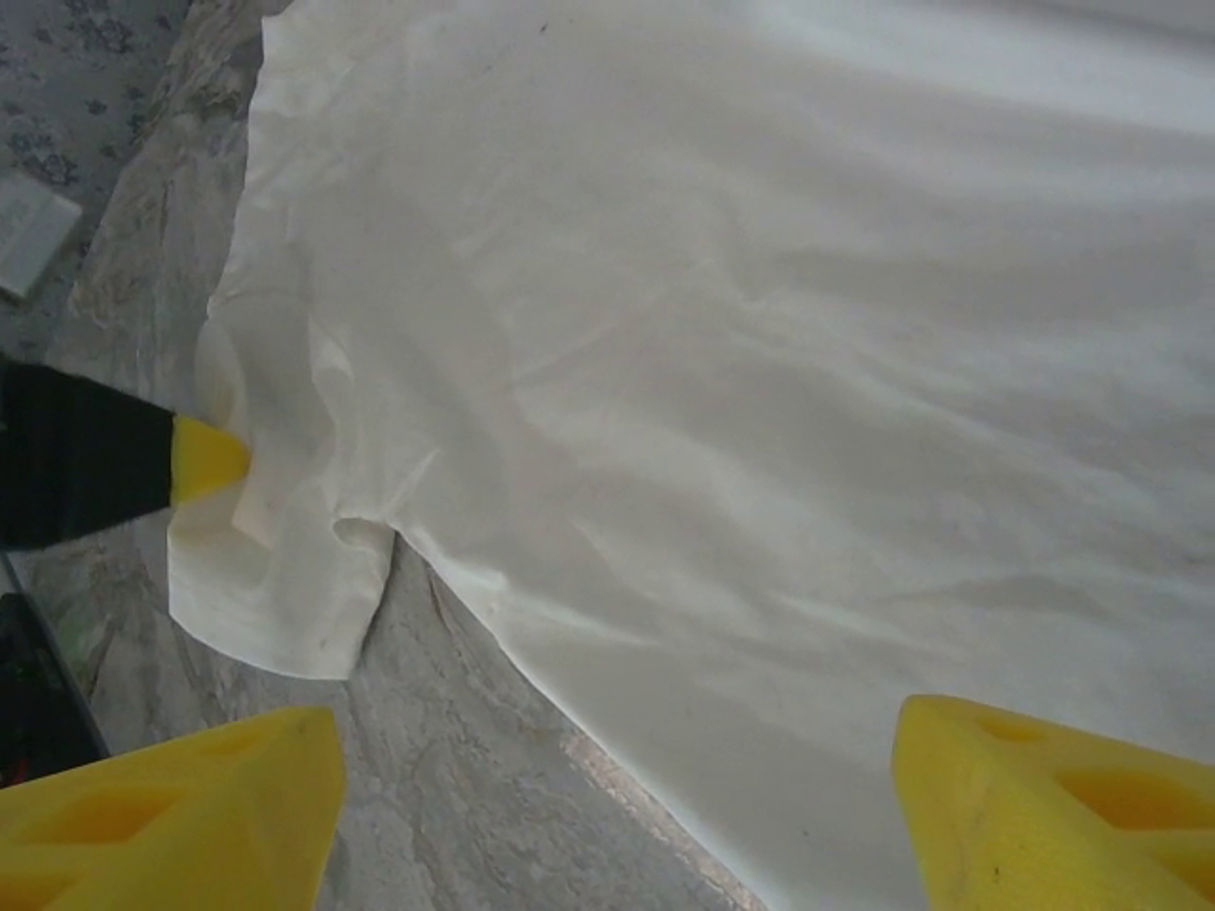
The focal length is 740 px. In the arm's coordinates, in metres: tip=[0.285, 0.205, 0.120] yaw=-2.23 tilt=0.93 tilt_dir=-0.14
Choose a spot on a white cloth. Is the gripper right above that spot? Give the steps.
White cloth: at (762, 340)
Spot straight below the gripper: (862, 719)
Error right in the image ≈ -0.015 m
Error up in the image ≈ 0.102 m
Image right, in the arm's axes = (cos(yaw), sin(yaw)) = (cos(-2.23), sin(-2.23)) = (-0.612, -0.790)
Image up, in the arm's axes = (-sin(yaw), cos(yaw)) = (0.790, -0.612)
Move = error right × image right + error up × image up = -0.015 × (-0.612, -0.790) + 0.102 × (0.790, -0.612) = (0.090, -0.051) m
Target = tip + move = (0.285, 0.205) + (0.090, -0.051) = (0.375, 0.154) m
Length of the move = √(0.090² + (-0.051)²) = 0.103 m
Lined up (within 0.02 m)? 0.103 ≥ 0.02, so no
